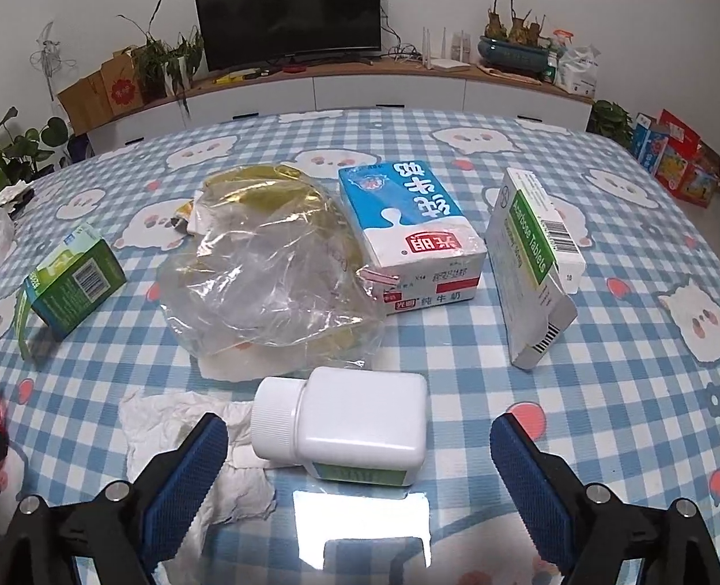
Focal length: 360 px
<question>Between the surface at (x=618, y=472) and the surface at (x=308, y=530), how far is it? A rough figure will do.</question>
<answer>About 160mm</answer>
<question>How far away from the viewer does the surface at (x=298, y=494) sit? A rough figure will do.</question>
<answer>About 140mm</answer>
<question>Give the depth of the surface at (x=618, y=472) relative to the camera. A rough figure will do.</question>
<answer>About 131mm</answer>
<question>how far apart the surface at (x=549, y=209) and the surface at (x=289, y=123)
A rough figure will do.</question>
<answer>About 373mm</answer>
<question>What's the distance from my viewpoint to the surface at (x=308, y=530)? A rough figure will do.</question>
<answer>About 128mm</answer>
<question>Camera-to-surface at (x=549, y=209) range? A rough figure will do.</question>
<answer>About 179mm</answer>
<question>How far from the camera would you say the surface at (x=363, y=233) is? A rough figure will do.</question>
<answer>About 198mm</answer>
<question>the surface at (x=607, y=187) further from lens than the surface at (x=289, y=123)
(yes/no)</question>
<answer>No</answer>
